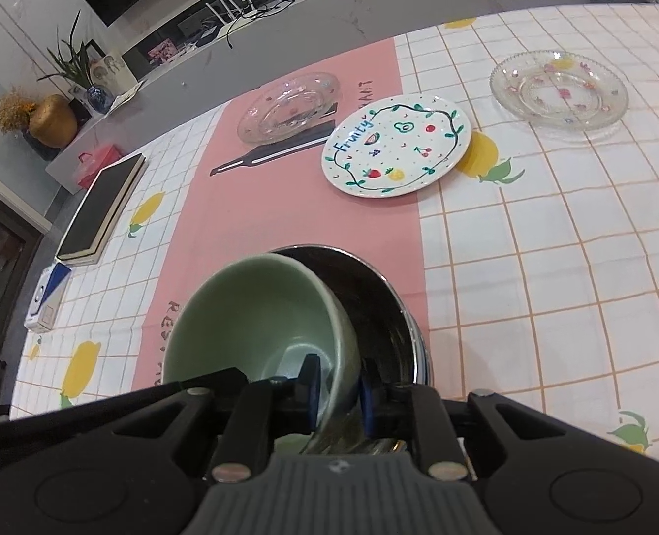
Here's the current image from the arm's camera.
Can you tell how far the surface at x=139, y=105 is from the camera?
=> ~1.53 m
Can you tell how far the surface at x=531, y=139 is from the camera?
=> ~0.28 m
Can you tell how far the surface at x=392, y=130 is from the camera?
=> ~0.34 m
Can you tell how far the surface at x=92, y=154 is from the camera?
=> ~1.72 m
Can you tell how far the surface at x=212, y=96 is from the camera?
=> ~1.52 m
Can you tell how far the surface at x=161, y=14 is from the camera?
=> ~1.34 m
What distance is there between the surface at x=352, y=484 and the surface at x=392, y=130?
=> ~0.34 m
